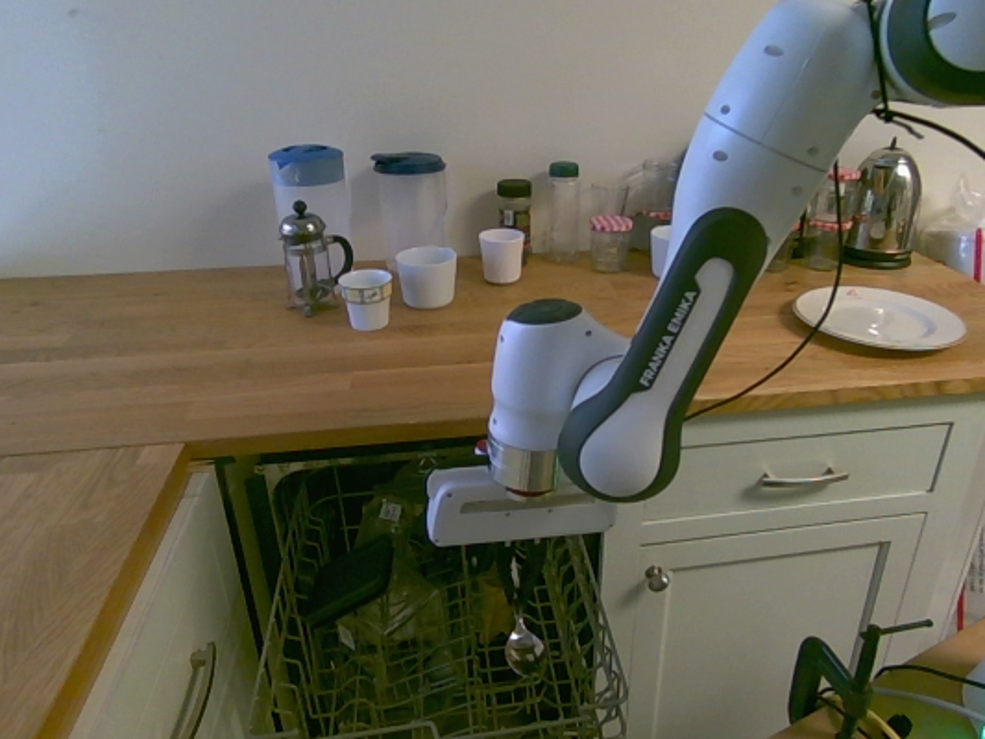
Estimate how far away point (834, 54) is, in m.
0.526
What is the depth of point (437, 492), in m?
0.731
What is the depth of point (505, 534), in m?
0.762
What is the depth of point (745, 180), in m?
0.558
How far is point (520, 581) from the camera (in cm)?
81.0
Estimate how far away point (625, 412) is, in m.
0.584
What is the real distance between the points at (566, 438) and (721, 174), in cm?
24.2
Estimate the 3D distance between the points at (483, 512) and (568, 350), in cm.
19.9
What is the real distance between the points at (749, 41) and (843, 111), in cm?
8.9
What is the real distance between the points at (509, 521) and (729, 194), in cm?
39.3
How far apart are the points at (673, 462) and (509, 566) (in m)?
0.275
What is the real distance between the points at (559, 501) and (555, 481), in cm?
5.2
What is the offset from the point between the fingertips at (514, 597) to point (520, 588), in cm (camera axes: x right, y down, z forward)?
0.6, -1.5, -1.3
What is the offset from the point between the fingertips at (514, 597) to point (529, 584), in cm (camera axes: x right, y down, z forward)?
1.6, -2.0, -1.7
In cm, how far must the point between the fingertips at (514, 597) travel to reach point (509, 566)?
5.7
